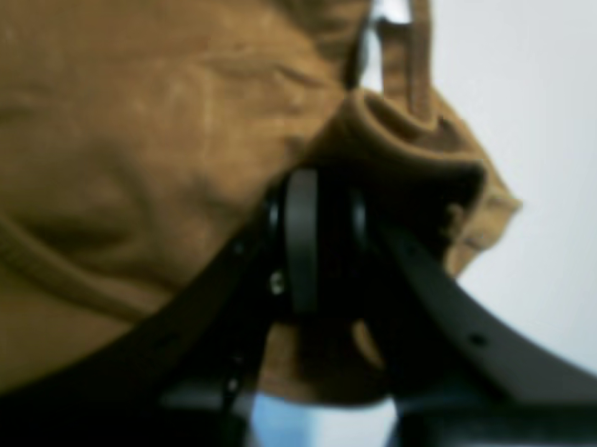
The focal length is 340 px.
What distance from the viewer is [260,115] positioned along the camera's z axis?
0.131m

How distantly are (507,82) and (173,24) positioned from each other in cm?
14.7

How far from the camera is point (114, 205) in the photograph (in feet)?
0.373

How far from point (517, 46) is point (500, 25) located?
13mm

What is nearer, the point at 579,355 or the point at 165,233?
the point at 165,233

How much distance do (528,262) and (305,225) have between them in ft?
0.438

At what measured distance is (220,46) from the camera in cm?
13.3

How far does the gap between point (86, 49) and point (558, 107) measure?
20.6 cm

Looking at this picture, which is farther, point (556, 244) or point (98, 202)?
point (556, 244)

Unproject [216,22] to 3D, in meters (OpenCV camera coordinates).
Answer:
(-0.031, -0.077, 0.133)

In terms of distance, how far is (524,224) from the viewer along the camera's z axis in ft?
0.518

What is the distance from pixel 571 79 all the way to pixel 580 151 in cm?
3.7

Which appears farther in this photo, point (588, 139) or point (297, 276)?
point (588, 139)

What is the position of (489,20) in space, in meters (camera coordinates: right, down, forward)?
(0.088, -0.094, 0.150)

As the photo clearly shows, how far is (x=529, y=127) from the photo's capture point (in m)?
0.157

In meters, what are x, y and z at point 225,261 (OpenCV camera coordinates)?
(-0.017, 0.009, 0.080)

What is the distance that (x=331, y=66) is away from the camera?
13.6 cm

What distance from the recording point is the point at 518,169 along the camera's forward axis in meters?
0.156

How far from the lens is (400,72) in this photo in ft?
0.428

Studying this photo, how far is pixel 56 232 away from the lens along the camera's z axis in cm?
11.3

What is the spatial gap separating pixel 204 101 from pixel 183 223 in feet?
0.156
